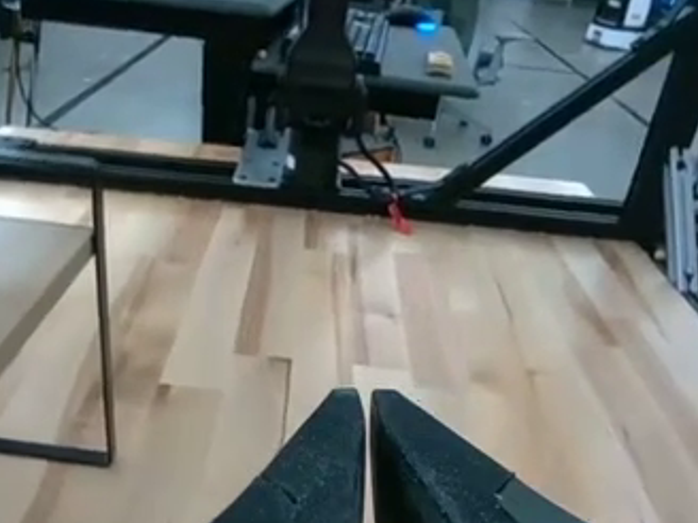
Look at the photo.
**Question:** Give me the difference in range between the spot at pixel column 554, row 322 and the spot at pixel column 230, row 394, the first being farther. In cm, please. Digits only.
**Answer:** 14.7

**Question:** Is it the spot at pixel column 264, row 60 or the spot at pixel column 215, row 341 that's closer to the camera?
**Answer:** spot at pixel column 215, row 341

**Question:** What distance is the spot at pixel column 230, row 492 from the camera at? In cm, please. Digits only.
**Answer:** 39.5

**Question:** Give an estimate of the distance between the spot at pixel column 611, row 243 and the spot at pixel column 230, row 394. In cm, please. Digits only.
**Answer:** 50.6

